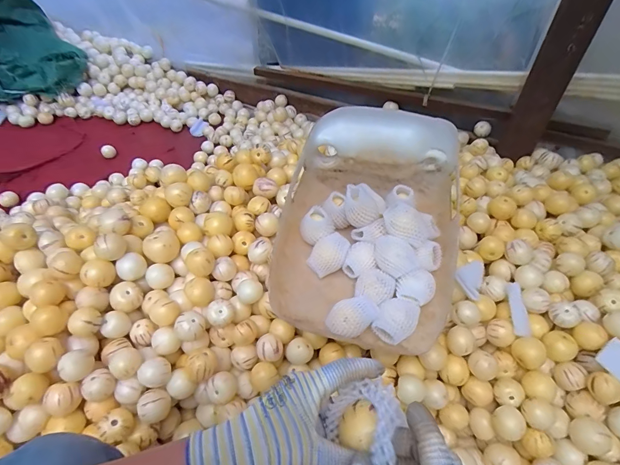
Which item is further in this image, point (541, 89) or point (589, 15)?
point (541, 89)

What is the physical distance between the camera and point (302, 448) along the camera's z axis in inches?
11.24

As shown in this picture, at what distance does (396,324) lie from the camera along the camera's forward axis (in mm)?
636

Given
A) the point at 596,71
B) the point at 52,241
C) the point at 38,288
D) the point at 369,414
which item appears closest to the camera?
the point at 369,414

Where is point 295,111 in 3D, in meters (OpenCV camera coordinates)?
(-0.068, -0.555, 1.633)

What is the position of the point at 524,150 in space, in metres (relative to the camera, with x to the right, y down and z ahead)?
(0.713, -0.271, 1.185)

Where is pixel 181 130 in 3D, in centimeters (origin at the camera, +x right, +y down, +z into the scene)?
(-59.0, -46.8, 164.4)

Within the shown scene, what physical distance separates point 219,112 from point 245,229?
1092mm

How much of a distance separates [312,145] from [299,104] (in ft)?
3.051

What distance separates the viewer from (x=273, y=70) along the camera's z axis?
1613 mm

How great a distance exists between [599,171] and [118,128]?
6.240 feet

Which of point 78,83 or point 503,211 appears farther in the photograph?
point 78,83

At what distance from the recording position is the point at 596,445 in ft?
2.006

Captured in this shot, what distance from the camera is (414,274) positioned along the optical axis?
2.269ft

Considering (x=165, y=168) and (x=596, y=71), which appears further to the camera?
(x=596, y=71)

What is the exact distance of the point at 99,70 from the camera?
5.845 ft

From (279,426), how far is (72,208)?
119.9 centimetres

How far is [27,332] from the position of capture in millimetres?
639

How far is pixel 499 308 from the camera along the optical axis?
77.0 cm

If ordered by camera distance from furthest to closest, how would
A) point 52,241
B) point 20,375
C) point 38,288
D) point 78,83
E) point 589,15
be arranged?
point 78,83
point 589,15
point 52,241
point 38,288
point 20,375

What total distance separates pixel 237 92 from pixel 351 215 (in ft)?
4.268

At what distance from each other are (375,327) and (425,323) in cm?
9.9

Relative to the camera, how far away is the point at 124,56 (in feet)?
5.988
